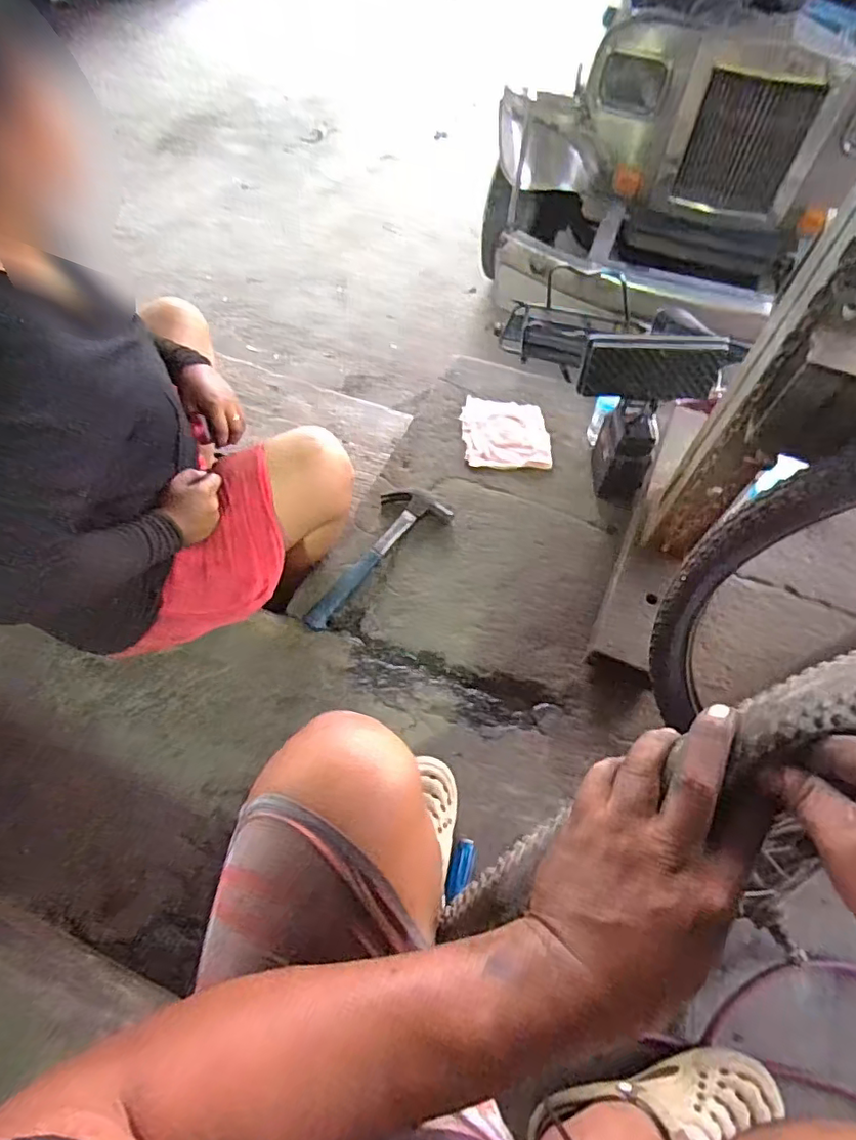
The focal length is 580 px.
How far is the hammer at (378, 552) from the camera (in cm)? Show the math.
Opposite edges: (304, 625), (445, 505)
Real size parallel to the image plane ≈ 33.6 cm
Apparent size = √((445 − 304)² + (625 − 505)²) = 185 px
Distance from the camera = focal length × real size ÷ apparent size = 580 × 33.6 ÷ 185 = 105.3 cm
